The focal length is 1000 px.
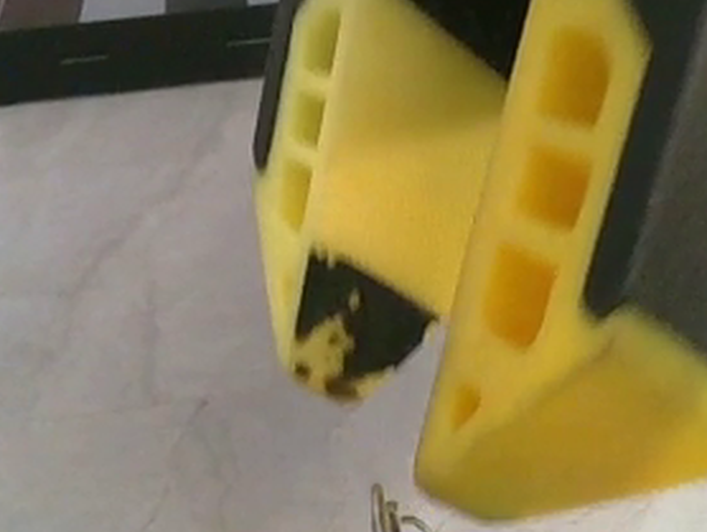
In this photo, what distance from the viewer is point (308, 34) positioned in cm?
14.9

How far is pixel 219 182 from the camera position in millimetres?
435

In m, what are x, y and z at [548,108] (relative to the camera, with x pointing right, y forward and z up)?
(0.020, 0.103, 0.016)

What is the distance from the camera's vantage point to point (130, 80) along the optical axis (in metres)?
0.49

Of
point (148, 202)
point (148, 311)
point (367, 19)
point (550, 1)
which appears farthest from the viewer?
point (148, 202)

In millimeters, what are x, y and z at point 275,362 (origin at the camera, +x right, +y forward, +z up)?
(-27, 351, -33)

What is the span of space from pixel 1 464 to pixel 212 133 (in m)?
0.19

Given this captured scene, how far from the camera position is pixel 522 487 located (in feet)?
0.37

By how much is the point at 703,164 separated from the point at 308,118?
7.5cm

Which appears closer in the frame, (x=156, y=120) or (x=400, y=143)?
(x=400, y=143)

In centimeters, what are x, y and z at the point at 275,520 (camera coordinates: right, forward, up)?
(-2.3, 30.2, -7.6)

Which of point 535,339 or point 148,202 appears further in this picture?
point 148,202

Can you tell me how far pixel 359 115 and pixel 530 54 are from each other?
0.129ft

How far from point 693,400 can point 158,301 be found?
302 millimetres

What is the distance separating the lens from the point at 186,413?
1.101 ft

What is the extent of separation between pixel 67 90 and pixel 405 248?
0.38 metres

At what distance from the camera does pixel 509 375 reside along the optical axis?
0.10 metres

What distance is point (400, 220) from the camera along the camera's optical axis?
147 millimetres

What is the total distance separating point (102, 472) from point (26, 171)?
0.18 metres

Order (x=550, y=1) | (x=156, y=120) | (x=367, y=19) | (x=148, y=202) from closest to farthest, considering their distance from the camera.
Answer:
(x=550, y=1) → (x=367, y=19) → (x=148, y=202) → (x=156, y=120)

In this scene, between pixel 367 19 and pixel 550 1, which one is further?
pixel 367 19

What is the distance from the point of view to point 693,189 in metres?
0.09

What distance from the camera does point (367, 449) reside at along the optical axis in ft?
1.05
